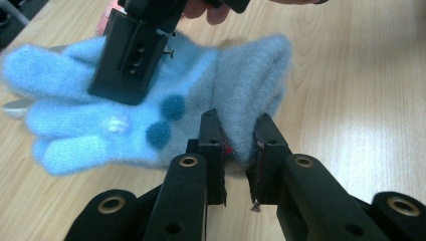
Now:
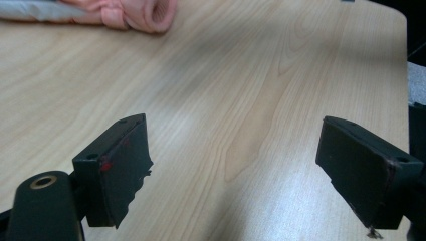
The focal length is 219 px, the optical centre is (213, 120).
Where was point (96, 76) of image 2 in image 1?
hidden
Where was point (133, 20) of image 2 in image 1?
hidden
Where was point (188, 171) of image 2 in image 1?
[237, 217]
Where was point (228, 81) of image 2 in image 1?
hidden
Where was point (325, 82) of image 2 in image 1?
[344, 82]
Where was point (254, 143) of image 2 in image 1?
hidden
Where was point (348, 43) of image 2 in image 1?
[360, 22]
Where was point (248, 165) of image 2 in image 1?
hidden
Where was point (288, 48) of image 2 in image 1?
[297, 54]
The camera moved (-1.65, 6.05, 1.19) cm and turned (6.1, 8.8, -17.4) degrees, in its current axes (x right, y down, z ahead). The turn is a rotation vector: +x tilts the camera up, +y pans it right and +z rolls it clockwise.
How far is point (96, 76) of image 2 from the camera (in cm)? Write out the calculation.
In image 1: hidden, so can't triangulate
Depth by eye: about 19.9 cm
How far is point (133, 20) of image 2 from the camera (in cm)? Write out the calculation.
In image 1: hidden, so can't triangulate
Depth by eye: about 22.0 cm
